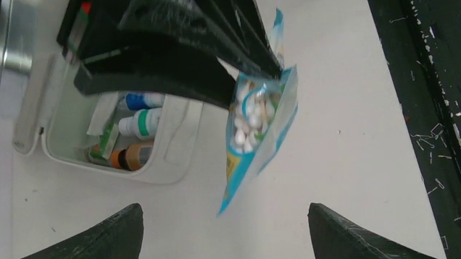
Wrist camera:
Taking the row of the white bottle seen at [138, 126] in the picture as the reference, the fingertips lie below it.
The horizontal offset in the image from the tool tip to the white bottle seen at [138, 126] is 12.6 cm to the left.
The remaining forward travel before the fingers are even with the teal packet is 6.0 cm.
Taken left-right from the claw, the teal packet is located 2.2 cm to the right.
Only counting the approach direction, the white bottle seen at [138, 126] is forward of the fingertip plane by 25.3 cm.
